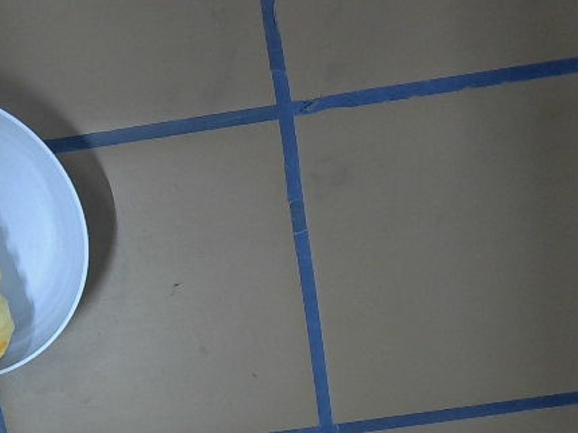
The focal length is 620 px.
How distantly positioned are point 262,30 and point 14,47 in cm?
16.4

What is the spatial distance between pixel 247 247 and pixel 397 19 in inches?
7.13

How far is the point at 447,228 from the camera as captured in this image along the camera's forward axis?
0.44 m

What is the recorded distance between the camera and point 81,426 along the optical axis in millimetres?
457

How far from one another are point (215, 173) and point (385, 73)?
13.2 centimetres

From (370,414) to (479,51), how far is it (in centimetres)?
26.8

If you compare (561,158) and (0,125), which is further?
(561,158)

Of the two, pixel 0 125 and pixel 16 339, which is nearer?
pixel 0 125

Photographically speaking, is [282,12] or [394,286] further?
[394,286]

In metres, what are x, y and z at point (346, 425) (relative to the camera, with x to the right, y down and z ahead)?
(0.043, 0.157, 0.464)

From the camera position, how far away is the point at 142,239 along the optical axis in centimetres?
43.6

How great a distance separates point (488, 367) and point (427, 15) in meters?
0.25

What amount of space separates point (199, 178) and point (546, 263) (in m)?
0.25

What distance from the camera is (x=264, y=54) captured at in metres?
0.42

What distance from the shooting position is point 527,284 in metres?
0.45

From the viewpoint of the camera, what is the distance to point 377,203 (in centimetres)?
43.6

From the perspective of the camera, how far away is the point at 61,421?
1.497 ft

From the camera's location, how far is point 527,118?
1.412ft

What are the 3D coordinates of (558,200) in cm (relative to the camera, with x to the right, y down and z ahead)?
(18.6, -1.1, 44.0)

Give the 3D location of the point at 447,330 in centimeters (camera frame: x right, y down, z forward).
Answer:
(11.4, 8.3, 45.4)

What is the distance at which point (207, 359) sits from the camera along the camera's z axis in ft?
1.48
